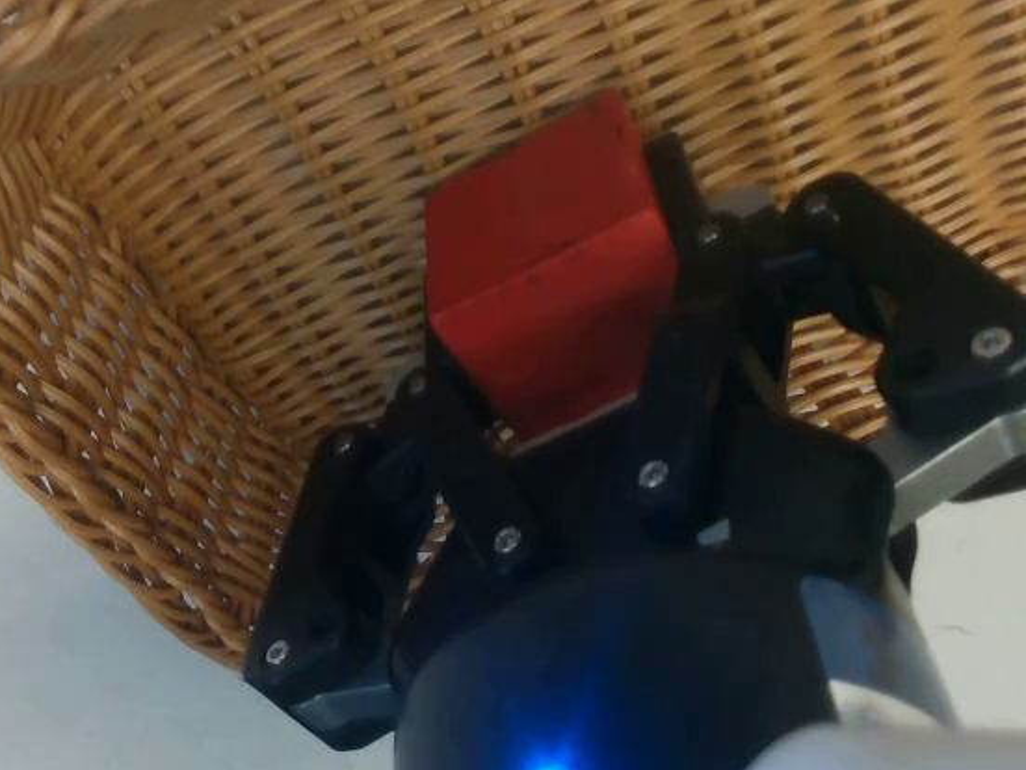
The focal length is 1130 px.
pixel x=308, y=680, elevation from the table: 15.4 centimeters
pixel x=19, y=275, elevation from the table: 3.3 centimeters
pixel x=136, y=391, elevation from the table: 3.4 centimeters
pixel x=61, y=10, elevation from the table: 5.2 centimeters
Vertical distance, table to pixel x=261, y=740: 0.0 centimeters
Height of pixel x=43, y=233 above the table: 2.2 centimeters
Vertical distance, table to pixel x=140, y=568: 6.2 centimeters
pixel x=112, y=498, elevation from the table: 5.9 centimeters
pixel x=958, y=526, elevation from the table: 0.0 centimeters
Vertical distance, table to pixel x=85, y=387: 4.3 centimeters
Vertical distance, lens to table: 24.9 centimeters
